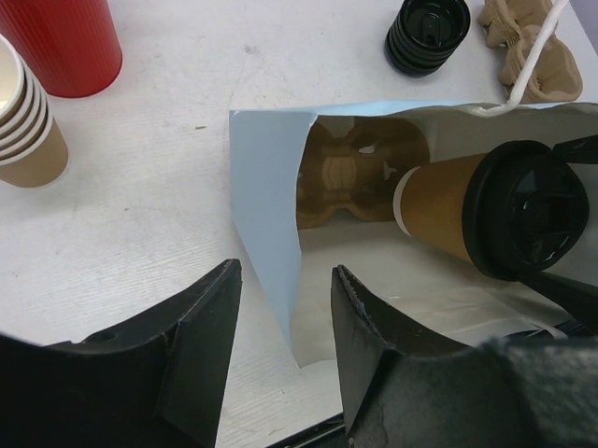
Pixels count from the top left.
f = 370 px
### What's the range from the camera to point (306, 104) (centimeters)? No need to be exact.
47 cm

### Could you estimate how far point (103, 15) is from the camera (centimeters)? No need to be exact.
34 cm

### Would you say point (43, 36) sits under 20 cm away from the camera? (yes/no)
no

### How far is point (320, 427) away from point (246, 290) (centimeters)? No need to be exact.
16 cm

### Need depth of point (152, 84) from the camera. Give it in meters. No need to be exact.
0.42 m

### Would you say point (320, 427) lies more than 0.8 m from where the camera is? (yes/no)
no

